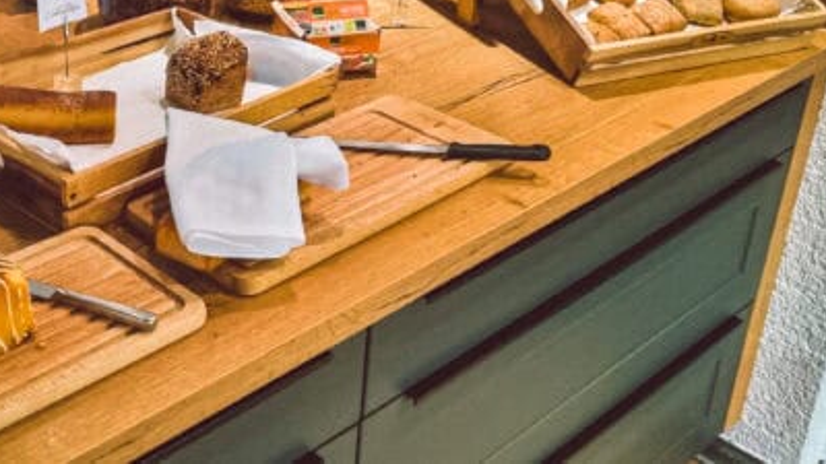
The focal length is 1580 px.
Work out how far the wooden crate located at (98, 180) is from the camera's viewpoint.
Options: 0.92m | 1.65m
Answer: 1.65m
Work out how far point (397, 240) is from the camera's viewpoint.
Options: 1.66m | 3.34m
Answer: 1.66m
Work out how far the bread knife located at (453, 149) is from the camera's viewpoint.
Options: 1.27m | 1.79m
Answer: 1.79m
Work out how far point (230, 180) is from the camera's viewpoint.
Options: 0.76m | 1.10m | 1.60m
Answer: 1.60m
